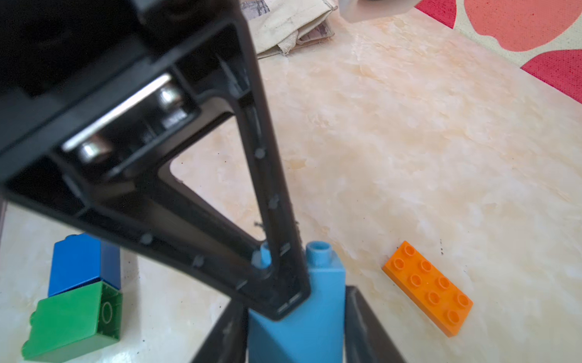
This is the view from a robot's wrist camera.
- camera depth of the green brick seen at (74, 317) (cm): 17.8
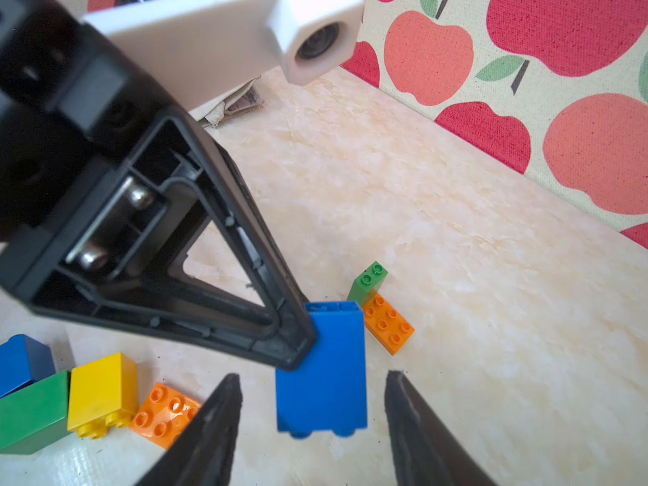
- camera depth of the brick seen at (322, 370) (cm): 9.0
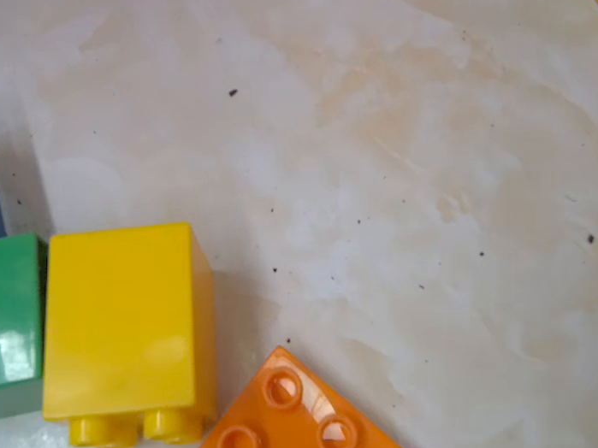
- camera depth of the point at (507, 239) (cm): 15.8
